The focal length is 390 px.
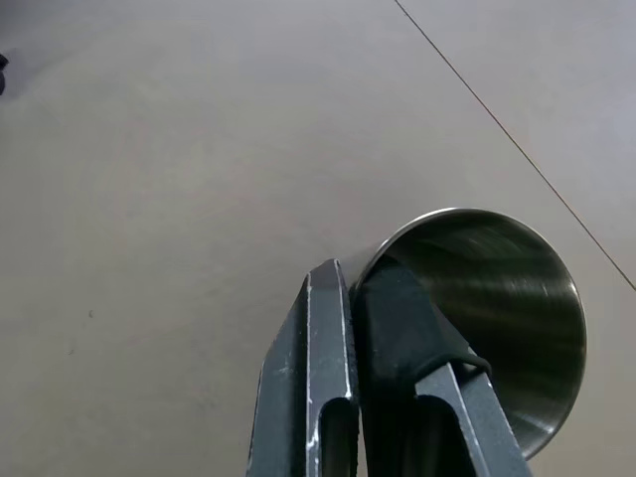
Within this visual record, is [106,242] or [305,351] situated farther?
[106,242]

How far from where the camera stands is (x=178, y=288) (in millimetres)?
160

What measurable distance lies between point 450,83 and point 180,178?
151mm

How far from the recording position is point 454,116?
0.21 metres

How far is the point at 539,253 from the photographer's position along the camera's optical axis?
0.357 feet

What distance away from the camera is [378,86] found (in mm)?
203

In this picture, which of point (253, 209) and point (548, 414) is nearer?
point (548, 414)

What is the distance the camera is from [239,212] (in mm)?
175

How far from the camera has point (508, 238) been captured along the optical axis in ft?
0.36

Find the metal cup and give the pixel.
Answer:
(497, 309)

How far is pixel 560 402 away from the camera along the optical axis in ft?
0.34

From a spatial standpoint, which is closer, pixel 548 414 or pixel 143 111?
pixel 548 414

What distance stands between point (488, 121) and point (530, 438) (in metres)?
0.17

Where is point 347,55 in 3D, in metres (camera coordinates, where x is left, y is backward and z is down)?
(-0.018, -0.201, -0.094)

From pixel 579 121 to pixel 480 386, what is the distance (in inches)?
9.14

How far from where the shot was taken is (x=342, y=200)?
187mm

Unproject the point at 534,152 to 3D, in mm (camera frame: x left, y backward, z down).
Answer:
(-124, -219, -48)

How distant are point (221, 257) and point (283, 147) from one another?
59mm
